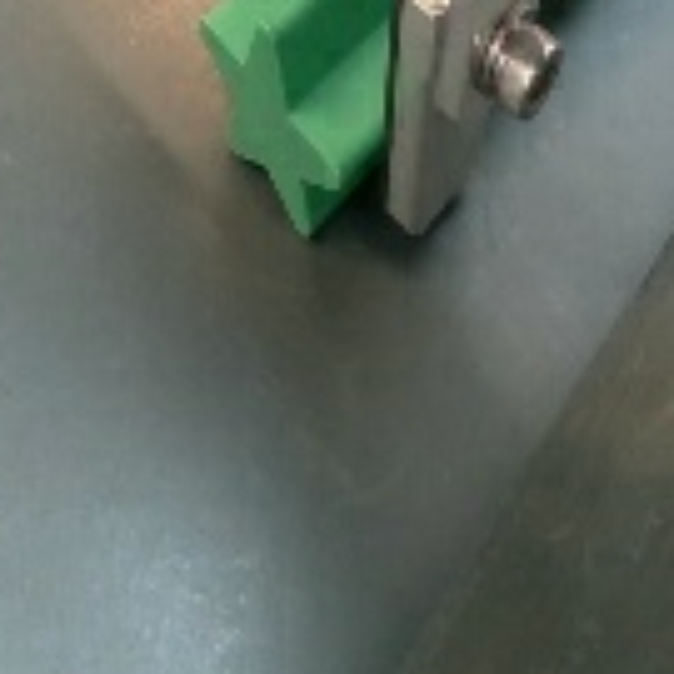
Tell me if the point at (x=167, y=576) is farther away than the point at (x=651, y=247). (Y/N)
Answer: N
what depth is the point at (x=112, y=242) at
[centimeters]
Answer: 14.1 cm
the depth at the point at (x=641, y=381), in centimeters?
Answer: 11.9 cm
